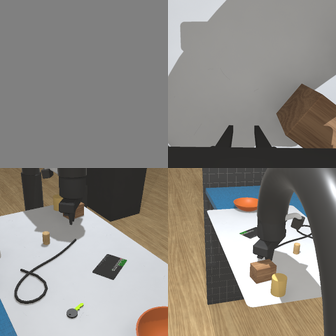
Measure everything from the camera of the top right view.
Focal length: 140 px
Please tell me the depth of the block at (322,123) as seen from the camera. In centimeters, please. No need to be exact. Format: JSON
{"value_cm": 10}
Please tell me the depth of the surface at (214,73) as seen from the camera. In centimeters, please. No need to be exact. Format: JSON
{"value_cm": 14}
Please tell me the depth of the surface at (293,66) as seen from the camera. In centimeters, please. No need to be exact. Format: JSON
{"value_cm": 14}
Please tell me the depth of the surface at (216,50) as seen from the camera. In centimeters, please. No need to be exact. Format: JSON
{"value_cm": 13}
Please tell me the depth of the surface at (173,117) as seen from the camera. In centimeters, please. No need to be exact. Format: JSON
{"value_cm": 15}
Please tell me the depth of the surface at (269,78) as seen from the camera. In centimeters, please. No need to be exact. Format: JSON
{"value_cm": 14}
